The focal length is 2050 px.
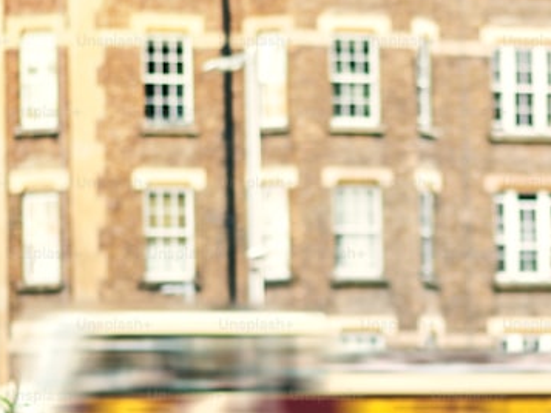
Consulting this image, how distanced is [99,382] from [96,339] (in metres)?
0.67

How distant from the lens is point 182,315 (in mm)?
31637

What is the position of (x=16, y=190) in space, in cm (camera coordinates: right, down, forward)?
(-620, -38, 5005)

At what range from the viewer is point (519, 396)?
33.1 meters

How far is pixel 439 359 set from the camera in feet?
110

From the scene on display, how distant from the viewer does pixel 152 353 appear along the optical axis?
103 feet

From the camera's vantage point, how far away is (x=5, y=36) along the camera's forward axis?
50707 mm

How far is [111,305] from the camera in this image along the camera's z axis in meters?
48.6

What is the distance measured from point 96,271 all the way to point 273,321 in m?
17.6

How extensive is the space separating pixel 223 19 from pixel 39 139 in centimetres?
527

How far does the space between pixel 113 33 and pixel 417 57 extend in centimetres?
739

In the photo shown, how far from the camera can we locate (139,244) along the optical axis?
49.1 metres

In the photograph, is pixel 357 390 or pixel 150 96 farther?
pixel 150 96

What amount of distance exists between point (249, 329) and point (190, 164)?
18054mm

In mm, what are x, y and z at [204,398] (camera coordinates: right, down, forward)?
(-1049, 2845, 30512)

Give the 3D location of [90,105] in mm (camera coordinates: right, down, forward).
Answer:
(-4385, -2397, 49546)

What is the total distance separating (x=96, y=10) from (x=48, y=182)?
4295mm

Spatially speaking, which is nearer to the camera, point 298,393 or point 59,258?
point 298,393

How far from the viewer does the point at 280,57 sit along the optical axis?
49.6 metres

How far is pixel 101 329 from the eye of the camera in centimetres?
3133

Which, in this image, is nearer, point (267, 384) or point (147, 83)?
point (267, 384)
